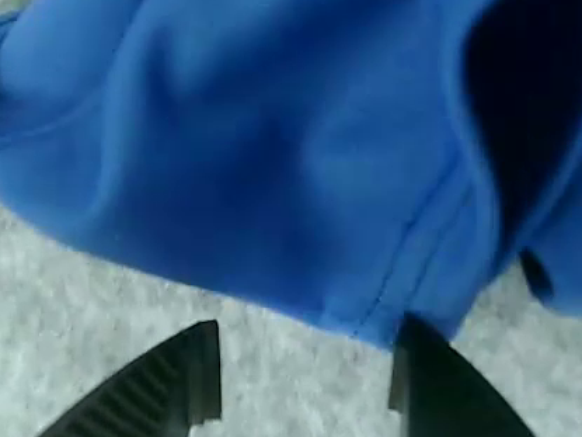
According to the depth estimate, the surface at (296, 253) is 13.6cm from the camera.
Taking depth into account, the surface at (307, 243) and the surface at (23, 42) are 7.7cm apart.
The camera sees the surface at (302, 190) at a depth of 13.2cm.
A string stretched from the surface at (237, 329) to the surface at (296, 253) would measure 3.3cm.
